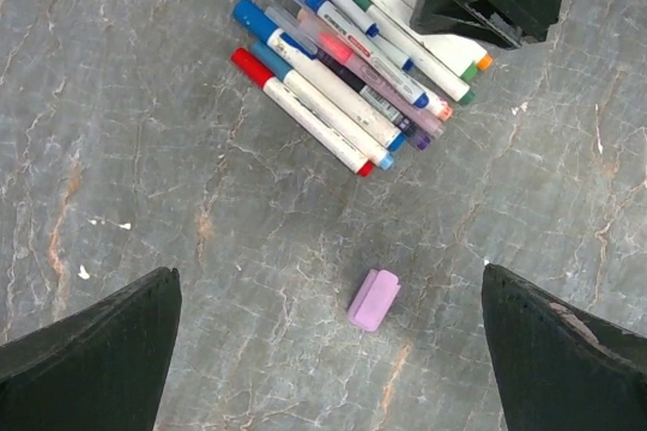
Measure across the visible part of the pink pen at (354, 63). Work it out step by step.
Actual size ≈ 12.1 cm
Opposite edges: (298, 16), (440, 134)
Size in pixels = √((440 - 298)² + (134 - 16)²) = 185 px
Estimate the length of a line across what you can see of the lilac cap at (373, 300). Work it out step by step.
Actual size ≈ 4.2 cm
Opposite edges: (359, 326), (389, 271)
Size in pixels = √((389 - 359)² + (326 - 271)²) = 63 px
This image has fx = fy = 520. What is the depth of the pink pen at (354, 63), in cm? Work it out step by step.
Distance = focal length × actual size / size in pixels = 520 × 12.1 / 185 = 34.0 cm
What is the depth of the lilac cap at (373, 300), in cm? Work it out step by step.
Distance = focal length × actual size / size in pixels = 520 × 4.2 / 63 = 34.7 cm
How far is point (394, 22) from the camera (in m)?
0.343
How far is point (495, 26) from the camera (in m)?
0.268
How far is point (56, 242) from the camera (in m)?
0.372
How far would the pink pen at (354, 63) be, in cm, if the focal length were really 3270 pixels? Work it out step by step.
Distance = focal length × actual size / size in pixels = 3270 × 12.1 / 185 = 213.9 cm
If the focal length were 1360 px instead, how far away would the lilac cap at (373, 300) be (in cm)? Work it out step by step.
Distance = focal length × actual size / size in pixels = 1360 × 4.2 / 63 = 90.7 cm
